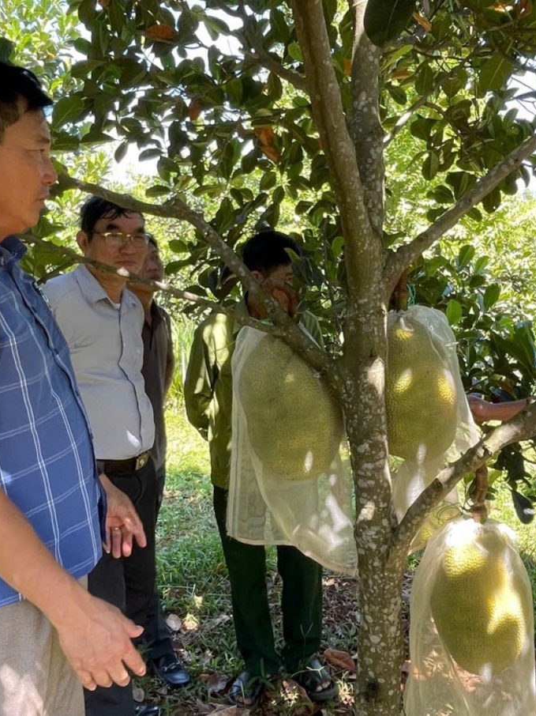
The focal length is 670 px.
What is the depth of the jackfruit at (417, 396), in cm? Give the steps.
Endpoints: (421, 323), (420, 462)
Real size ≈ 27.3 cm
Apparent size = √((421 - 420)² + (462 - 323)²) = 139 px
Depth = focal length × real size / apparent size = 670 × 27.3 / 139 = 131.6 cm
